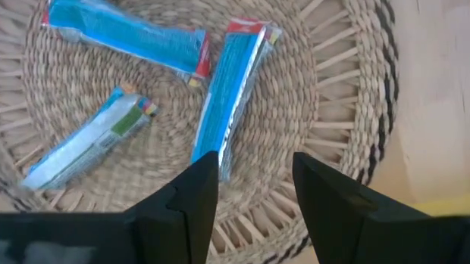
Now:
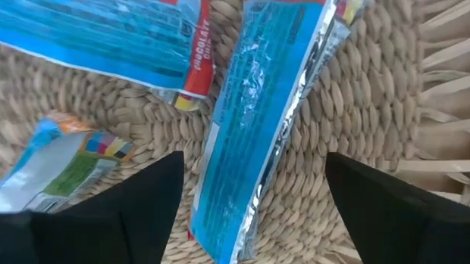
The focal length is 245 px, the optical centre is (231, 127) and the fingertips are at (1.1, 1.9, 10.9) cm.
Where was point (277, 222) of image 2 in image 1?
[245, 163]
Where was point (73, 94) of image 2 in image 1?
[129, 80]
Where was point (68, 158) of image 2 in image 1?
[128, 109]
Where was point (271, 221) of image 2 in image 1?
[241, 162]
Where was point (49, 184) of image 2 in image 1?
[115, 124]
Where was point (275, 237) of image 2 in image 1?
[243, 175]
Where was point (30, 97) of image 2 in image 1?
[104, 81]
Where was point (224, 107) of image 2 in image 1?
[214, 84]
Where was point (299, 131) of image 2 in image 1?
[255, 103]
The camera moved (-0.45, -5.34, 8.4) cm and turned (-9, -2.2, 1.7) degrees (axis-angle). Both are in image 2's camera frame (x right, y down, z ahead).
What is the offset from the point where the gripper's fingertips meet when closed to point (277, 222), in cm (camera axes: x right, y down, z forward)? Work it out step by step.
Same point in image 1: (245, 163)
Lens distortion: small
With the camera's turn undone = (245, 163) rotated by (9, 2.2, -1.7) degrees = (255, 124)
Disparity in y = 124 − 222 = -98 px
Pixels from centre = 124 − 127 = -3 px
Depth = (focal length × move down − pixels from centre × move ahead) / disparity = (245 × (-5.34) − (-3) × 8.4) / (-98) = (-1308.3 − (-25.2)) / (-98) = -1283.1 / (-98) = 13.1 cm
Right of the camera = (x − centre x) × depth / focal length = (277 − 231) × 13.1 / 245 = 2.5 cm
Down from the camera = (y − centre y) × depth / focal length = (222 − 127) × 13.1 / 245 = 5.1 cm
From the fingertips = (right, down, depth) − fingertips = (2.5, 5.1, 13.1) − (1.1, 1.9, 10.9) = (1.4, 3.2, 2.2) cm
Between the fingers? no
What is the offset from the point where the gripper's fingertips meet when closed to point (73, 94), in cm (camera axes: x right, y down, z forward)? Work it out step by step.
Same point in image 1: (129, 80)
Lens distortion: small
With the camera's turn undone = (129, 80) rotated by (9, 2.2, -1.7) degrees = (134, 43)
Disparity in x = 134 − 73 = 61 px
Pixels from centre = 134 − 231 = -97 px
Depth = (focal length × move right − pixels from centre × move ahead) / disparity = (245 × (-0.45) − (-97) × 8.4) / 61 = (-110.25 − (-814.8)) / 61 = 704.55 / 61 = 11.5 cm
Right of the camera = (x − centre x) × depth / focal length = (73 − 231) × 11.5 / 245 = -7.4 cm
Down from the camera = (y − centre y) × depth / focal length = (94 − 127) × 11.5 / 245 = -1.5 cm
From the fingertips = (right, down, depth) − fingertips = (-7.4, -1.5, 11.5) − (1.1, 1.9, 10.9) = (-8.5, -3.4, 0.6) cm
Between the fingers? no
